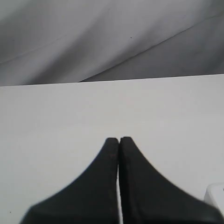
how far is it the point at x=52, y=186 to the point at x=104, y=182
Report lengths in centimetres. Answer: Around 31 centimetres, point to point.
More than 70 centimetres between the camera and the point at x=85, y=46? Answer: Yes.
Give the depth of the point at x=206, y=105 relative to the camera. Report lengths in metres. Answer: Depth: 0.54 metres.
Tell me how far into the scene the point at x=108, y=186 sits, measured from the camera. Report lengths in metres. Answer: The camera is 0.07 metres from the point at x=108, y=186.
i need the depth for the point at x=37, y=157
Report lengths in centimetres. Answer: Depth: 42 centimetres.
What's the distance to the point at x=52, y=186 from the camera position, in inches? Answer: Maybe 14 inches.
